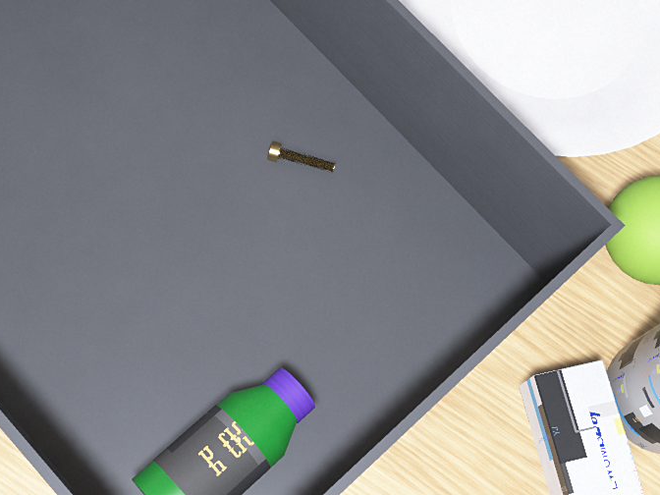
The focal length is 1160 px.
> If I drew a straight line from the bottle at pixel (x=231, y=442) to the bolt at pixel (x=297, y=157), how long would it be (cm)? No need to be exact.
Approximately 19 centimeters.
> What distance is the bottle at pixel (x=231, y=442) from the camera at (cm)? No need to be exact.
Approximately 62 centimeters.
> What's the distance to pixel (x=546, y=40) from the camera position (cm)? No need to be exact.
Approximately 76 centimeters.
